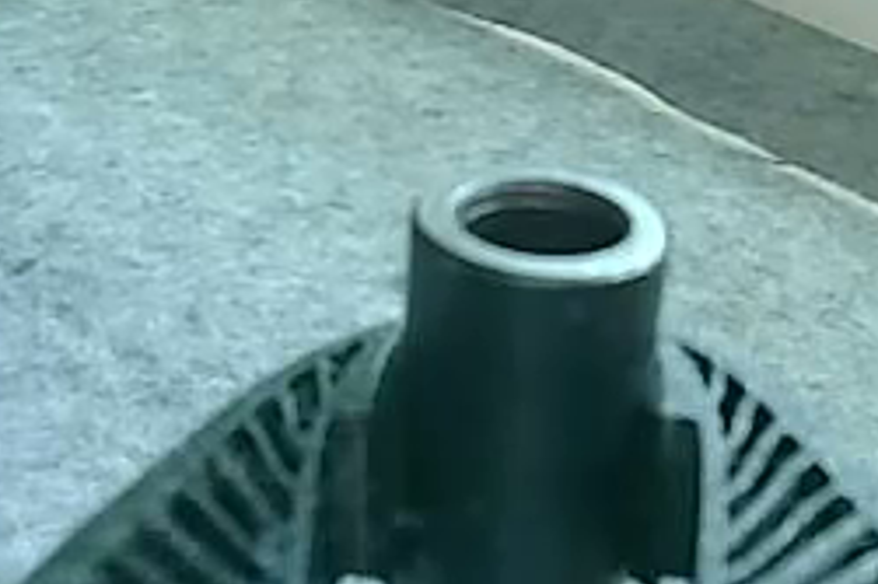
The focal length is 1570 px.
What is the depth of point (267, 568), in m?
0.097
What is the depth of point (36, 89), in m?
0.464
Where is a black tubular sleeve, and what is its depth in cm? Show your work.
Pixel: (529, 417)
Edge pixels: (368, 432), (659, 440)
Size in the image = √((659 − 368)² + (440 − 432)²) = 291 px
Actual size ≈ 2.1 cm
Depth = focal length × actual size / size in the image = 1570 × 2.1 / 291 = 11.3 cm
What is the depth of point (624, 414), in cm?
11.6
